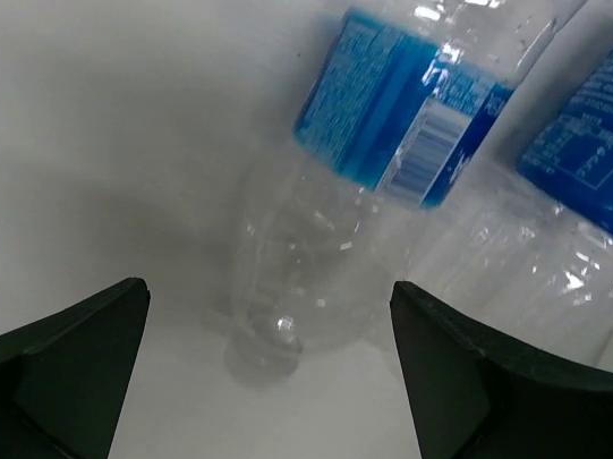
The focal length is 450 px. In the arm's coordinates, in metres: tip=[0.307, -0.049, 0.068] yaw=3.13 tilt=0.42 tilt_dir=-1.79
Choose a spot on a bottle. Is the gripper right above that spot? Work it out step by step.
Bottle: pixel (433, 49)
Where the gripper would land: (260, 218)
Error right in the image: about 0.046 m
Error up in the image: about 0.074 m
Image right, in the arm's axes = (cos(yaw), sin(yaw)) = (cos(3.13), sin(3.13)) = (-1.000, 0.012)
Image up, in the arm's axes = (-sin(yaw), cos(yaw)) = (-0.012, -1.000)
Move = error right * image right + error up * image up = 0.046 * (-1.000, 0.012) + 0.074 * (-0.012, -1.000) = (-0.047, -0.073) m
Goal = tip + move = (0.307, -0.049) + (-0.047, -0.073) = (0.260, -0.122) m
Distance to move = sqrt((-0.047)^2 + (-0.073)^2) = 0.087 m
Lined up (within 0.02 m)? 0.087 >= 0.02, so no
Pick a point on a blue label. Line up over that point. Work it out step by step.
Blue label: pixel (398, 113)
Where the gripper would land: (260, 218)
Error right in the image: about 0.038 m
Error up in the image: about 0.057 m
Image right, in the arm's axes = (cos(yaw), sin(yaw)) = (cos(3.13), sin(3.13)) = (-1.000, 0.012)
Image up, in the arm's axes = (-sin(yaw), cos(yaw)) = (-0.012, -1.000)
Move = error right * image right + error up * image up = 0.038 * (-1.000, 0.012) + 0.057 * (-0.012, -1.000) = (-0.039, -0.057) m
Goal = tip + move = (0.307, -0.049) + (-0.039, -0.057) = (0.268, -0.106) m
Distance to move = sqrt((-0.039)^2 + (-0.057)^2) = 0.069 m
Lined up already (within 0.02 m)? 0.069 >= 0.02, so no
